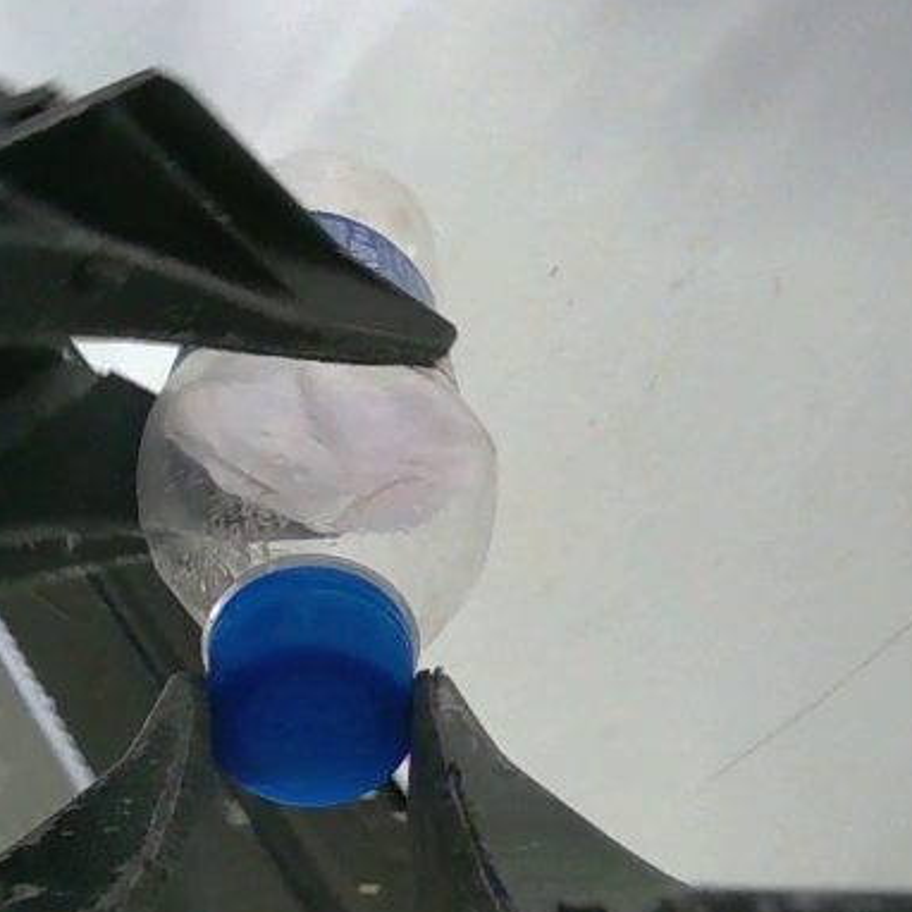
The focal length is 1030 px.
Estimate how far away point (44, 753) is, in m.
0.52
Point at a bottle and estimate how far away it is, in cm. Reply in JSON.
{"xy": [313, 476], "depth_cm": 17.6}
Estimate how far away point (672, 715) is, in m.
0.39
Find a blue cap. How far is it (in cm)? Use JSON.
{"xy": [313, 631], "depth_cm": 13.5}
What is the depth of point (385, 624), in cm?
13.9
